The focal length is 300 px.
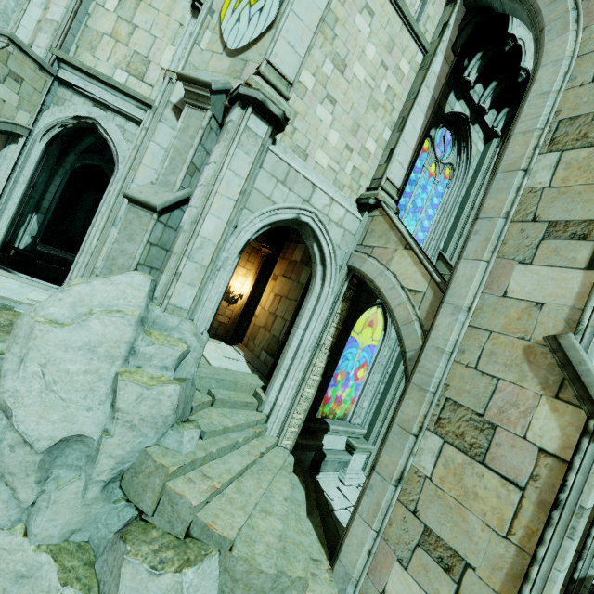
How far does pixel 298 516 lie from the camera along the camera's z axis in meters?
6.28

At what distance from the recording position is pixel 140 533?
4711 millimetres

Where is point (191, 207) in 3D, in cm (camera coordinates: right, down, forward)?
(-211, -179, 594)

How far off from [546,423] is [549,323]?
1441mm

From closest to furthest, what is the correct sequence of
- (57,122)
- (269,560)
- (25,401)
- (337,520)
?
(25,401), (269,560), (337,520), (57,122)

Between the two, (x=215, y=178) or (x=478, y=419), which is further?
(x=215, y=178)

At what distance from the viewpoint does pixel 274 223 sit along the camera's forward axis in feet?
23.5

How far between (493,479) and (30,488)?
689 centimetres

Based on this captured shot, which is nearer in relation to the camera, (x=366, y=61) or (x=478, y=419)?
(x=478, y=419)

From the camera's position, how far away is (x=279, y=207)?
6805 mm

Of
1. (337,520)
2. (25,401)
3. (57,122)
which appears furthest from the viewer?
(57,122)

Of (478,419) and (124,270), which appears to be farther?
(124,270)

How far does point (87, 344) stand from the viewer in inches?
185

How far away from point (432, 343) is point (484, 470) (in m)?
2.09

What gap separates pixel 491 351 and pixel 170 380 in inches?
219

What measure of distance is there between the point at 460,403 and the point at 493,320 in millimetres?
1502

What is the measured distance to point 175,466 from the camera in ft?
16.5

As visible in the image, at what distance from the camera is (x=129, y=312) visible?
520 cm

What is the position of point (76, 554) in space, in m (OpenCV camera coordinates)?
(-3.66, 4.28, 4.94)

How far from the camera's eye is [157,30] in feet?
33.1

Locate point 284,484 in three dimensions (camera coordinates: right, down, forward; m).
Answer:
(-0.29, 4.28, 6.77)

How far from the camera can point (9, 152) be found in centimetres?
933

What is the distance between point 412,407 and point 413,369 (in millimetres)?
711
